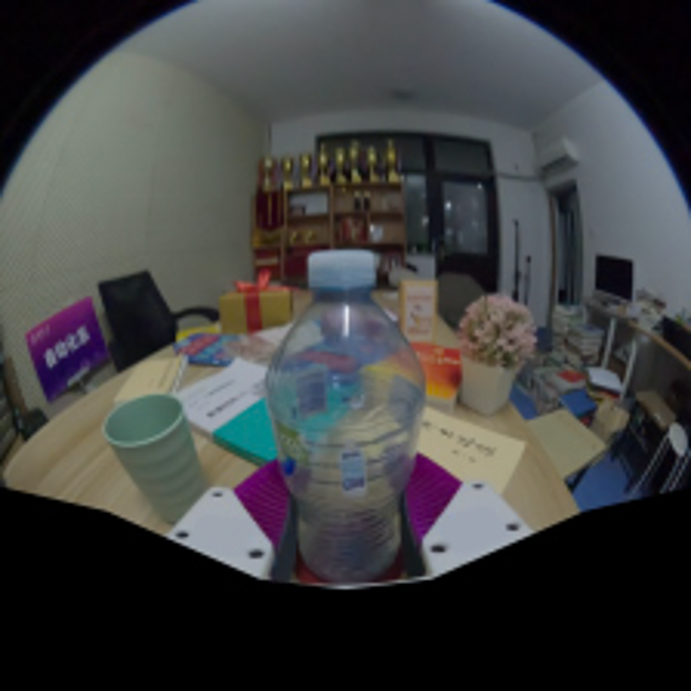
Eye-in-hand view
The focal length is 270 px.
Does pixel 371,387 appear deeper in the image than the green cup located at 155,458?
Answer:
no
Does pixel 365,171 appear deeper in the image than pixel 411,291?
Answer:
yes
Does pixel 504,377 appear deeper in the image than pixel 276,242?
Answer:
no
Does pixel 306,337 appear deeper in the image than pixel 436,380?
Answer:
no
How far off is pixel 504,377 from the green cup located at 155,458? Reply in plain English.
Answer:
From the green cup located at 155,458 to pixel 504,377 it is 403 mm.
